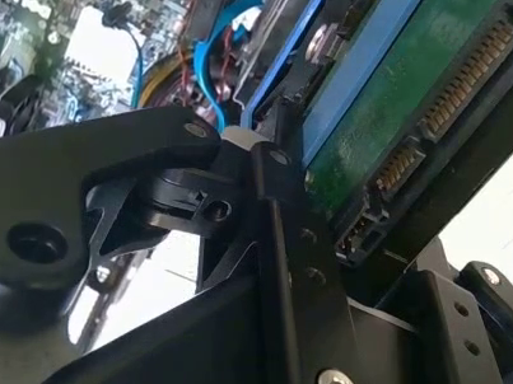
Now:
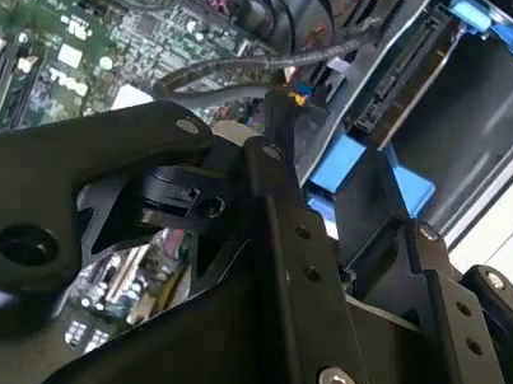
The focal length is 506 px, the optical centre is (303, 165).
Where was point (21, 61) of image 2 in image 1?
out of view
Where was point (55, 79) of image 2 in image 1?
[18, 1]
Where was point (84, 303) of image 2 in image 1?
hidden
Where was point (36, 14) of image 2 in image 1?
out of view
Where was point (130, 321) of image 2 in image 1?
hidden
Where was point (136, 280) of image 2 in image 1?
hidden
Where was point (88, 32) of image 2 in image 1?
out of view
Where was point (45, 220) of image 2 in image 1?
on the gripper
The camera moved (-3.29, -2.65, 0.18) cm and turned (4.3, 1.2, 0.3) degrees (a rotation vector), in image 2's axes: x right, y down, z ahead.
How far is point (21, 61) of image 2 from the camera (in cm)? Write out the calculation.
In image 1: out of view, so can't triangulate
Estimated depth ≈ 31.9 cm
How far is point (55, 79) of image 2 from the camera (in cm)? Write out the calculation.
In image 1: (18, 1)
Lens distortion: small
Without the rotation = (18, 1) rotated by (-4.3, -1.2, -0.3) degrees = (9, 42)
Parallax in x = 9 - 55 = -46 px
Pixels from centre = 9 - 303 = -294 px
Depth = (focal length · move right - pixels from centre · move ahead) / parallax = (506 · (-3.29) - (-294) · 0.18) / (-46) = (-1664.74 - (-52.92)) / (-46) = -1611.82 / (-46) = 35.0 cm
